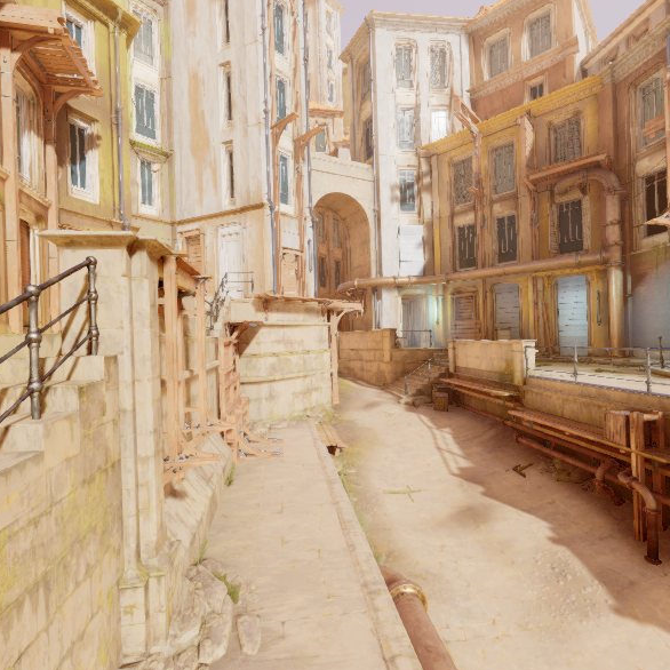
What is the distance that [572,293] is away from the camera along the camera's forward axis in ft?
60.9

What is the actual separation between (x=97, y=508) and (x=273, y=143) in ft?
59.2

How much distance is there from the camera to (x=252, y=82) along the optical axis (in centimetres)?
1728

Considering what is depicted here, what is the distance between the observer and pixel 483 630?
6.15 m

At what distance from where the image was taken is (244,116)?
1763 cm

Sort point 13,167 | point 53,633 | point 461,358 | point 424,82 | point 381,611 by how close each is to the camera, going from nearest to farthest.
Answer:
point 53,633, point 381,611, point 13,167, point 461,358, point 424,82

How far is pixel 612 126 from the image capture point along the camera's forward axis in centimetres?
1694

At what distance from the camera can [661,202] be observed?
58.0 feet

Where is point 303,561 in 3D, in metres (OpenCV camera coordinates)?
(-0.49, 3.49, 5.58)

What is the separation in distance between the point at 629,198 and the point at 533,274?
15.3 ft

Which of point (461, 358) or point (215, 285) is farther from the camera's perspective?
point (215, 285)

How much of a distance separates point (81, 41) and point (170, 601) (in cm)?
1880

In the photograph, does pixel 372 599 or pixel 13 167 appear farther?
pixel 13 167

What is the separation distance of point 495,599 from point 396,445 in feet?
21.0

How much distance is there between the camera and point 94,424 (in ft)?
10.6

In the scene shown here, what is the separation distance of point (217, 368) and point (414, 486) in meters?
6.57

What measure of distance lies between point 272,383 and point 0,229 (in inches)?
373

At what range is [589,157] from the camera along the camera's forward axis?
16.4 m

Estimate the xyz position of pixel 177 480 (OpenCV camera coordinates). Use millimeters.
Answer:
(-2668, 2468, 6070)

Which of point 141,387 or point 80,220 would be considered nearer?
point 141,387

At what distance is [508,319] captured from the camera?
20.5 metres

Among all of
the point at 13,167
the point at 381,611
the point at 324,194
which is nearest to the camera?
the point at 381,611

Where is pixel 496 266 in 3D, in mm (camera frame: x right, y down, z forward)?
(8496, -3578, 19670)
